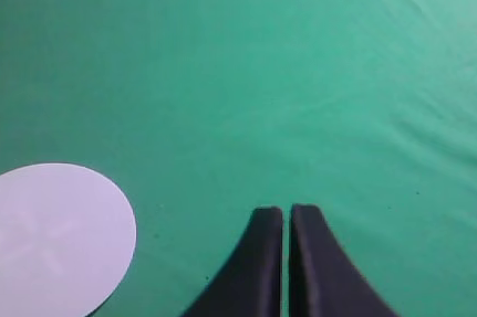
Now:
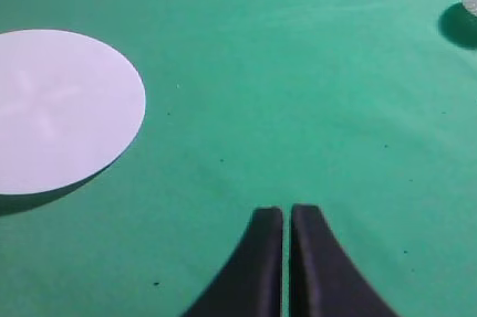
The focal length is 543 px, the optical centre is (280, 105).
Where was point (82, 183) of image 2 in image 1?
[90, 316]
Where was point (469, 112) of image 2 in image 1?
[411, 205]
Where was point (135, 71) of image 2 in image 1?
[123, 196]
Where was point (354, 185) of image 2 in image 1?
hidden
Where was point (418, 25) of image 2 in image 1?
[364, 120]
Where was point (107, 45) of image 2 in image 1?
[95, 173]
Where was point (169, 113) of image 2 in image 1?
[157, 235]
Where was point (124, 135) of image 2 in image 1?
[120, 264]
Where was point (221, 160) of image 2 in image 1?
[206, 278]
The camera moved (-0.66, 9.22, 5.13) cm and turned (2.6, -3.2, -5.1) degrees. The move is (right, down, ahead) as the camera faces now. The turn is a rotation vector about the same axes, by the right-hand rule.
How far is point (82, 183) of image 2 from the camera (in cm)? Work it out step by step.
In image 1: (90, 316)
Lens distortion: small
With the camera's turn undone = (90, 316) rotated by (-2.6, 3.2, 5.1) degrees = (101, 324)
Parallax in y = 324 - 183 = 141 px
Pixels from centre = 324 - 105 = 219 px
Depth = (focal length * move down - pixels from centre * move ahead) / parallax = (543 * 9.22 - 219 * 5.13) / 141 = (5006.46 - 1123.47) / 141 = 3882.99 / 141 = 27.5 cm
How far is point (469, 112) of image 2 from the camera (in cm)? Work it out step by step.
In image 1: (411, 205)
Lens distortion: small
With the camera's turn undone = (411, 205) rotated by (-2.6, 3.2, 5.1) degrees = (434, 245)
Parallax in y = 245 - 112 = 133 px
Pixels from centre = 245 - 105 = 140 px
Depth = (focal length * move down - pixels from centre * move ahead) / parallax = (543 * 9.22 - 140 * 5.13) / 133 = (5006.46 - 718.2) / 133 = 4288.26 / 133 = 32.2 cm
